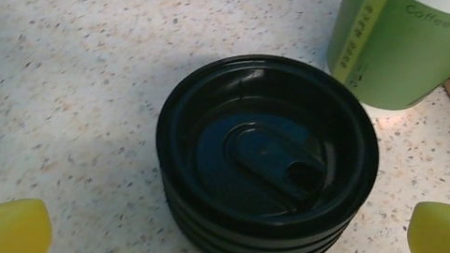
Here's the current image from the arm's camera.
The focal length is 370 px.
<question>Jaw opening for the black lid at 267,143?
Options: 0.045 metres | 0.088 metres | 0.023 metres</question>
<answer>0.088 metres</answer>
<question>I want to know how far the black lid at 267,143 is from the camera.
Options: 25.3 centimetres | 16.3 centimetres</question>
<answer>16.3 centimetres</answer>
